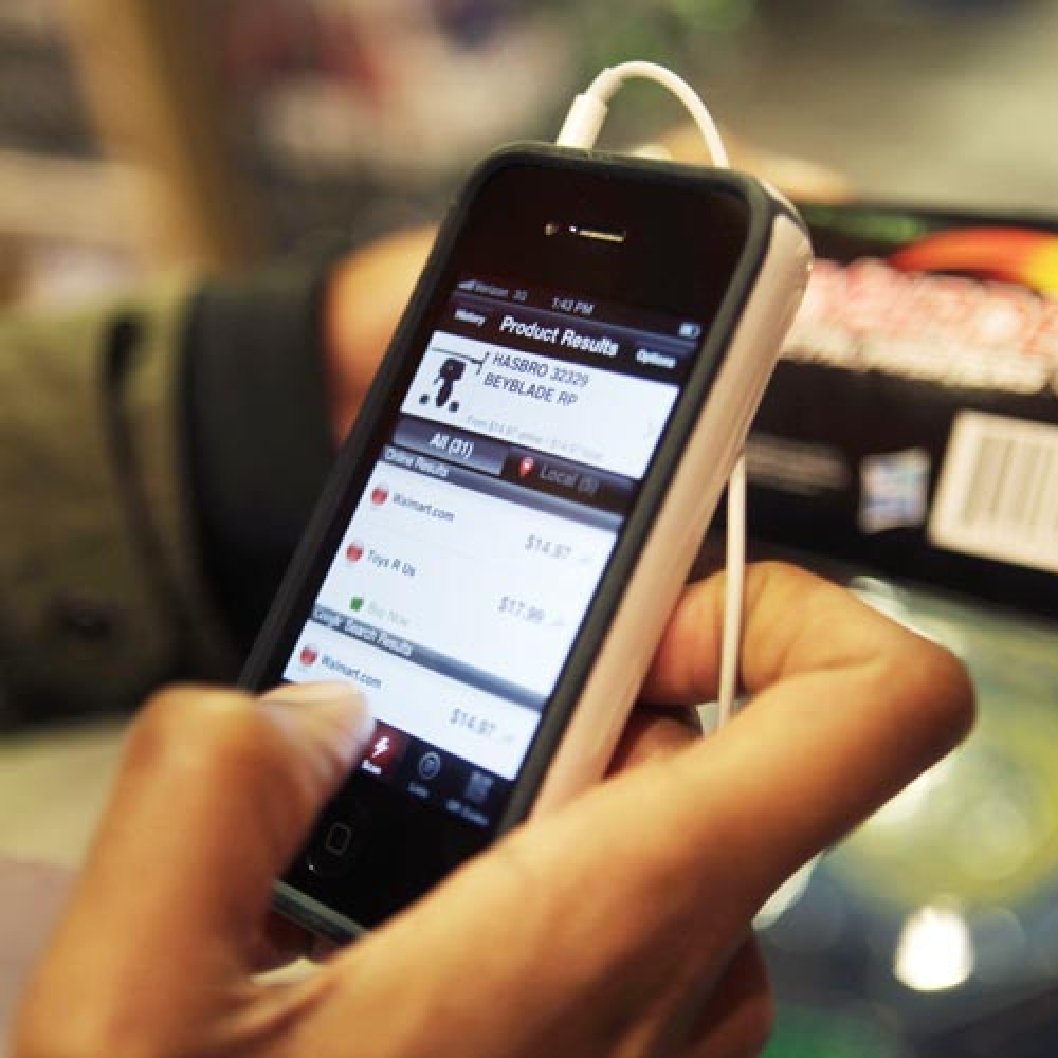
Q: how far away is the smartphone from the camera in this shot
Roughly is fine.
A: Approximately 270 mm.
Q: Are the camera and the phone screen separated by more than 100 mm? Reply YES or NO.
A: YES.
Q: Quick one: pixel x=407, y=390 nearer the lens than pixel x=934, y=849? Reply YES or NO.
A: YES.
